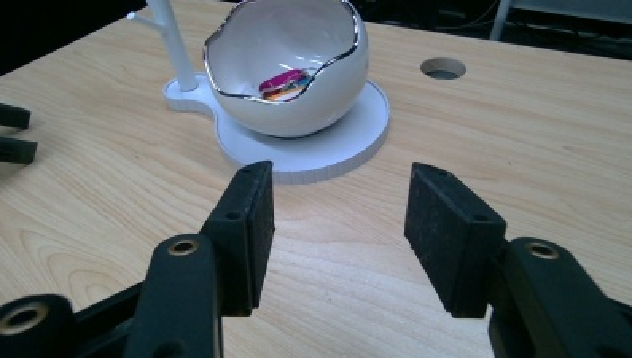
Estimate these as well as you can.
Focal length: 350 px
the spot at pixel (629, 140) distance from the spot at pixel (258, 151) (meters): 0.312
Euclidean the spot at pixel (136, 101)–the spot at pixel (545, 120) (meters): 0.433
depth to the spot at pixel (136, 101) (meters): 0.405
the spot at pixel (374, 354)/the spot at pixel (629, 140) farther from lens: spot at pixel (629, 140)
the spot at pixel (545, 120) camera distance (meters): 0.317
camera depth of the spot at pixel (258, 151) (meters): 0.301
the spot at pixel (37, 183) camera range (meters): 0.322
